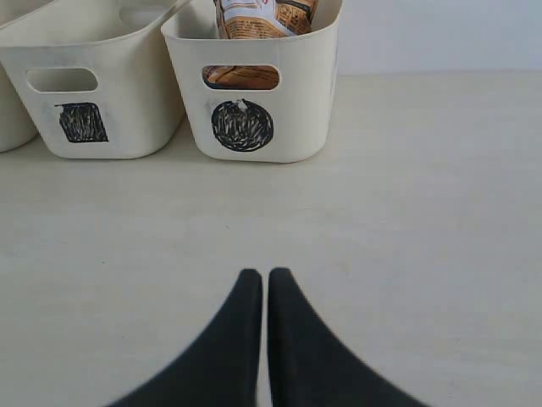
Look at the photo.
range delta point (19, 180) minus point (445, 212) (m): 0.100
closest to lens, point (323, 203) or point (134, 13): point (323, 203)
nearer to lens (point (129, 225) / point (323, 386)): point (323, 386)
depth of point (158, 266) (m): 0.362
est. distance point (134, 13) to point (19, 180) (m): 0.308
